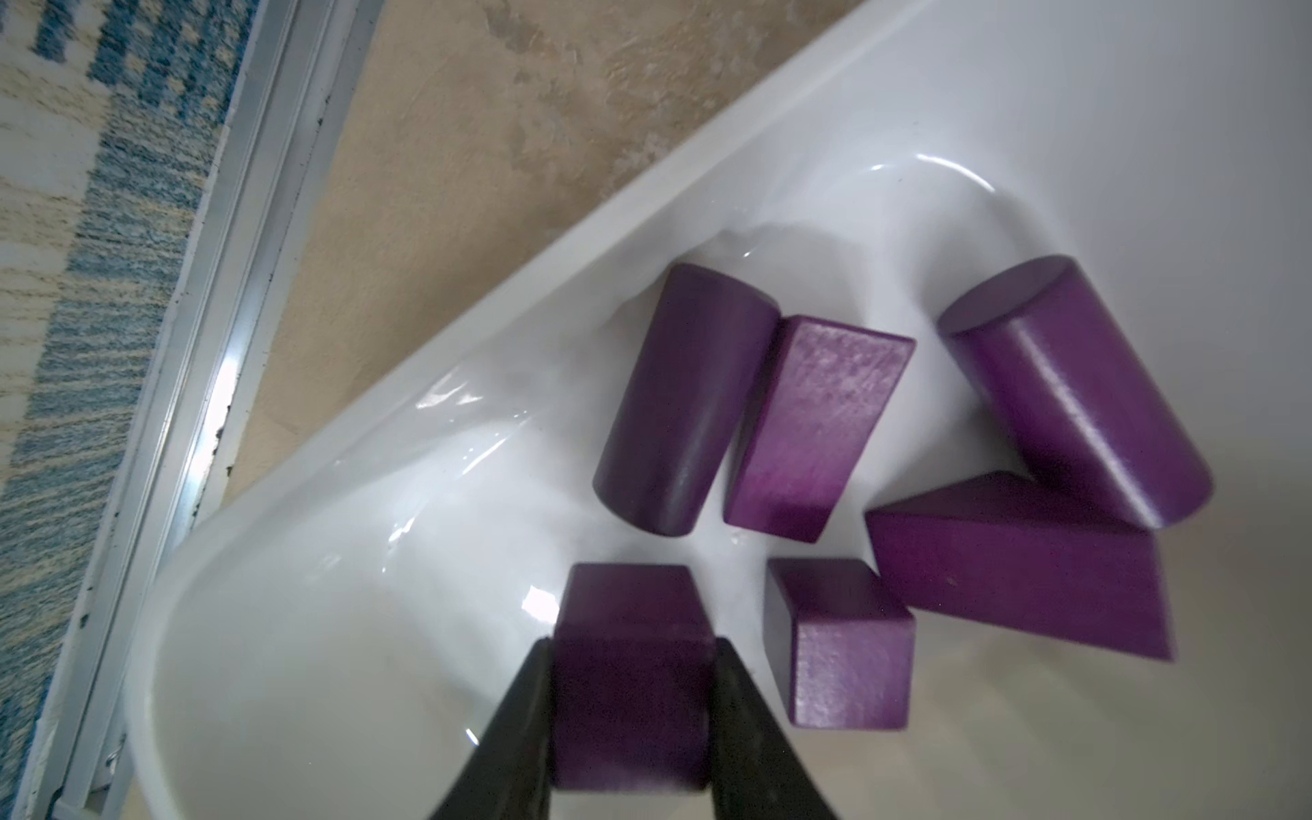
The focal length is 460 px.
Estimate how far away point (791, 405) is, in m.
0.114
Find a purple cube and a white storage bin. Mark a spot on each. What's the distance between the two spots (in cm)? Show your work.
Purple cube: pixel (628, 603), depth: about 8.8 cm
White storage bin: pixel (496, 341), depth: about 7.4 cm
Difference in the image plane: about 5.0 cm
Depth difference = 8.8 - 7.4 = 1.4 cm
Distance = sqrt(difference in the image plane^2 + depth difference^2) = sqrt(5.0^2 + 1.4^2) = 5.2 cm
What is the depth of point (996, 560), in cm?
11.4
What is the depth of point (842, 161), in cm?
11.9
